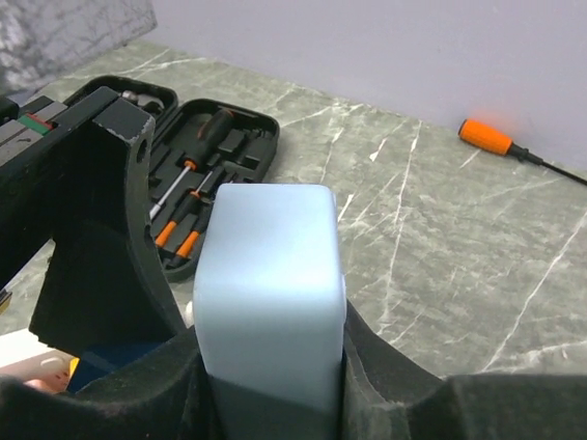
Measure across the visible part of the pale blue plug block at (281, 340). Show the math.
Actual span ~ 2.7 cm
Edge pixels: (198, 340), (342, 340)
Span in pixels = 342 - 198 = 144 px
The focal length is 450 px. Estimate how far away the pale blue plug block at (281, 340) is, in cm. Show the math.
Distance = focal length * actual span / span in pixels = 450 * 2.7 / 144 = 8.4 cm
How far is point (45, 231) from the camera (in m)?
0.13
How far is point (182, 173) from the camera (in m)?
0.53
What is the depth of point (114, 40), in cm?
6.0
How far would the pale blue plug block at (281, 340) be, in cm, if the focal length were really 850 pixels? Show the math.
Distance = focal length * actual span / span in pixels = 850 * 2.7 / 144 = 15.9 cm
